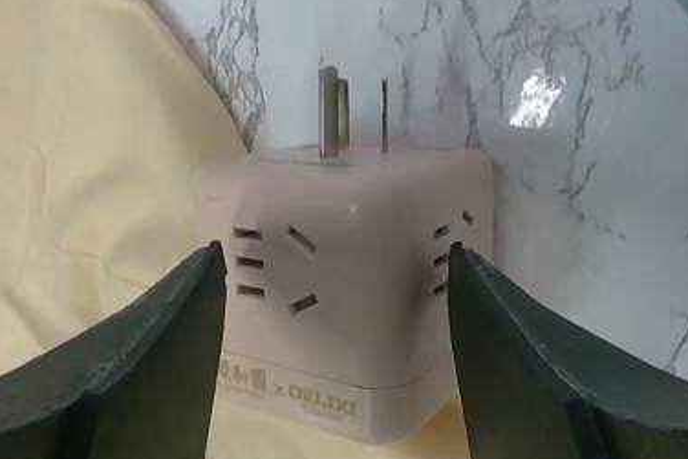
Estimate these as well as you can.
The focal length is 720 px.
Operator: What distance is the pink plug adapter from the camera at?
Robot: 13.7 cm
Operator: What distance is the yellow cloth at pixel column 61, row 117 from the camera at?
Robot: 27.9 cm
Operator: Lateral shift needed to align the end effector with the yellow cloth at pixel column 61, row 117?
Robot: left 10.8 cm
